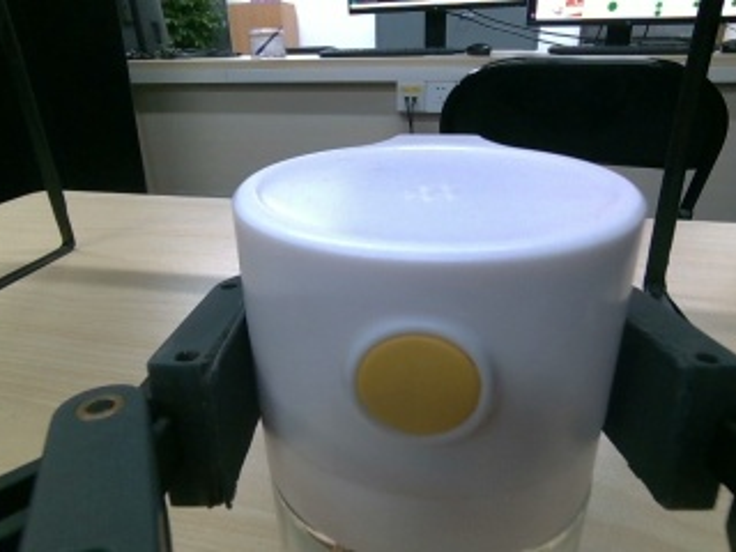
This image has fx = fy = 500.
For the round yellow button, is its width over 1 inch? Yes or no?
no
